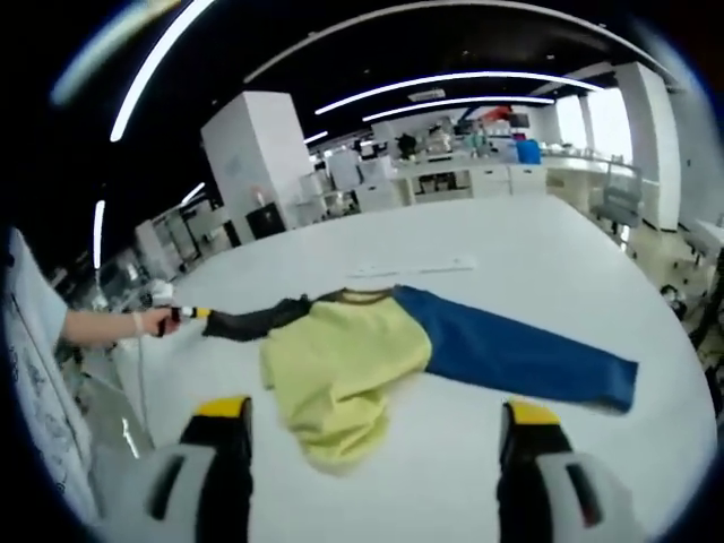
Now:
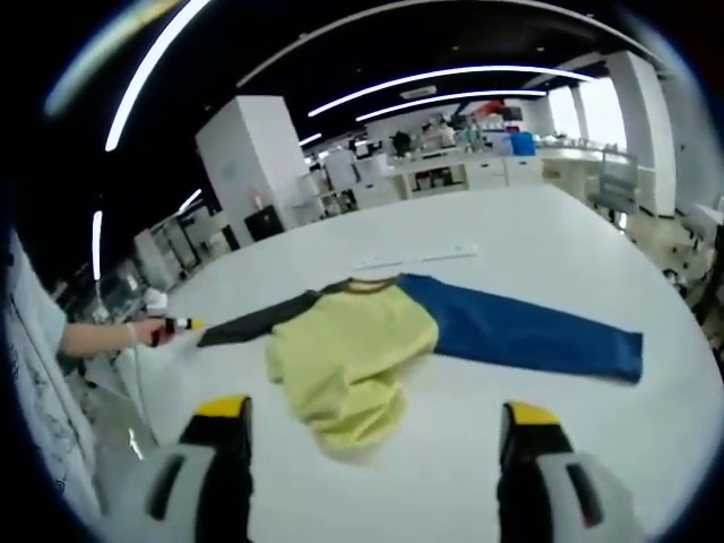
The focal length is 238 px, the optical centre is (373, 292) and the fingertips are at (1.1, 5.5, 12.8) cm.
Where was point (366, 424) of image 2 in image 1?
[350, 440]
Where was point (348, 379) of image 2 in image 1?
[336, 395]
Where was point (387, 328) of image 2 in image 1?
[380, 342]
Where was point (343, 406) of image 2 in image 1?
[325, 423]
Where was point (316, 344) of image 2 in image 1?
[308, 353]
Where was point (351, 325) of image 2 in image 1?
[344, 336]
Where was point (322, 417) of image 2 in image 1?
[309, 430]
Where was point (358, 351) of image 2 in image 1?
[349, 364]
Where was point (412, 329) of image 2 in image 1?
[405, 345]
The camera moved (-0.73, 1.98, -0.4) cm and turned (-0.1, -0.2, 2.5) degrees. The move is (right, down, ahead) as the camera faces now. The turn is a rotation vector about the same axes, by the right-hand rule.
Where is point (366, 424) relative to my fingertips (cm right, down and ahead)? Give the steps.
Match in image 1: (350, 440)
Lens distortion: too large to triangulate
Depth ≈ 22.4 cm
Right of the camera ≈ -0.7 cm
Down from the camera ≈ 14.0 cm
From the fingertips = (right, down, depth) - fingertips = (-0.7, 14.0, 22.4) - (1.1, 5.5, 12.8) = (-1.8, 8.5, 9.6) cm
Between the fingers? no
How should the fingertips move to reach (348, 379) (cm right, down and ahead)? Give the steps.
Match in image 1: (336, 395)
Lens distortion: too large to triangulate
Depth ≈ 24.8 cm
Right of the camera ≈ -2.6 cm
Down from the camera ≈ 9.6 cm
From the fingertips = (right, down, depth) - fingertips = (-2.6, 9.6, 24.8) - (1.1, 5.5, 12.8) = (-3.7, 4.1, 12.0) cm
Between the fingers? no
